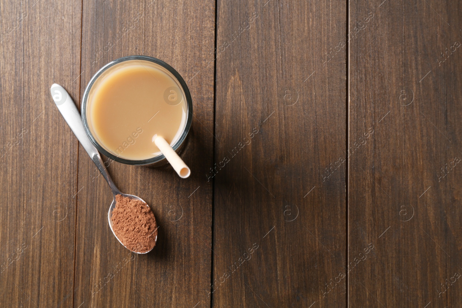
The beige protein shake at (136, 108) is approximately 68 millimetres in width.
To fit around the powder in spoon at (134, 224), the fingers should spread 33 millimetres.
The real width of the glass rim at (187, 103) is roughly 76 millimetres.
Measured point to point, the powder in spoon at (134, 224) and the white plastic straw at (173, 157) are 93 millimetres apart.
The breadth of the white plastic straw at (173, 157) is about 7 millimetres.
